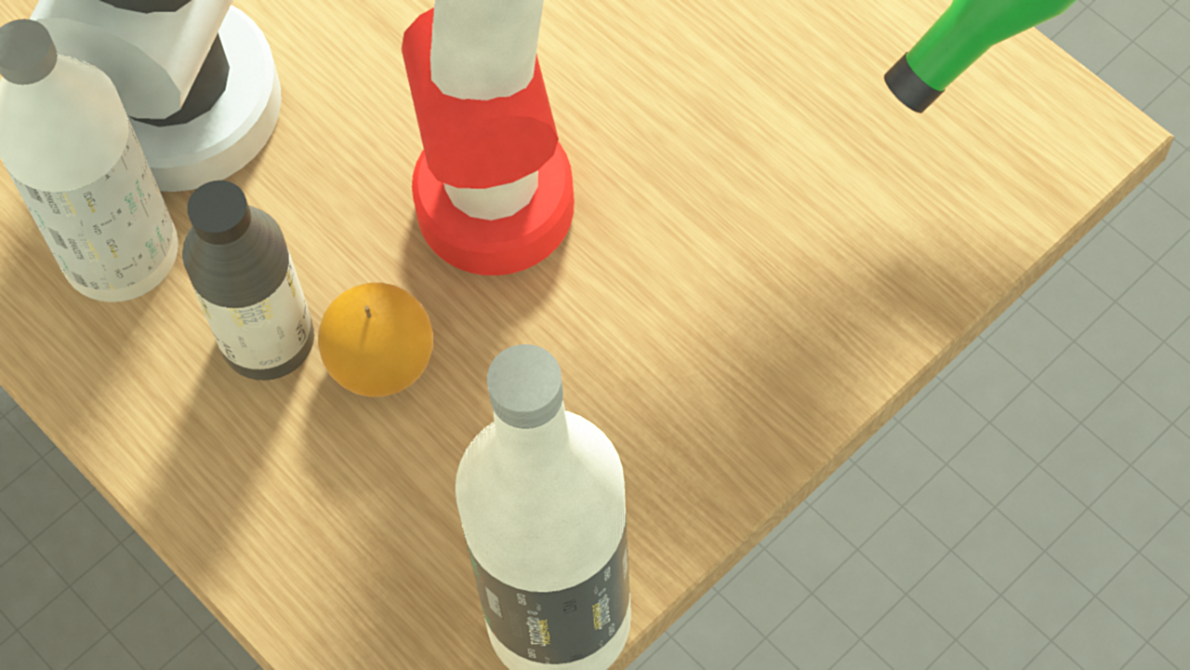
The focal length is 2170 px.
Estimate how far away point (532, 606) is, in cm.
101.0
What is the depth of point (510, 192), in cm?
118.7
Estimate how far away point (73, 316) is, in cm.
122.9
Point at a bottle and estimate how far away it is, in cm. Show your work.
Position in the image: (81, 168)
Edge pixels: (15, 184), (134, 132)
Apparent size = sqrt((134 - 15)^2 + (184 - 132)^2) = 130 px
Physical size ≈ 6.6 cm
Distance from the camera = focal length * physical size / apparent size = 2170 * 6.6 / 130 = 110.2 cm
